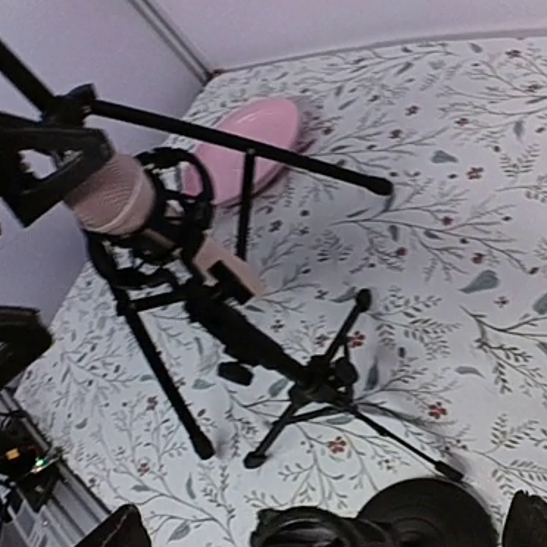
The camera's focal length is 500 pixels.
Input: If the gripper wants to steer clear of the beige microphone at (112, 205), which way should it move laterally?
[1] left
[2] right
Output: 2
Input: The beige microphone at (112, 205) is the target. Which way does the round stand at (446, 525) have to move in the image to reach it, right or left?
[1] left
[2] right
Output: 1
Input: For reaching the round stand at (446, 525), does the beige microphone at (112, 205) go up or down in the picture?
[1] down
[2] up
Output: 1
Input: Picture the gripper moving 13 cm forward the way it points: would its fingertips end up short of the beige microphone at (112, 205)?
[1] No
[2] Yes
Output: 2
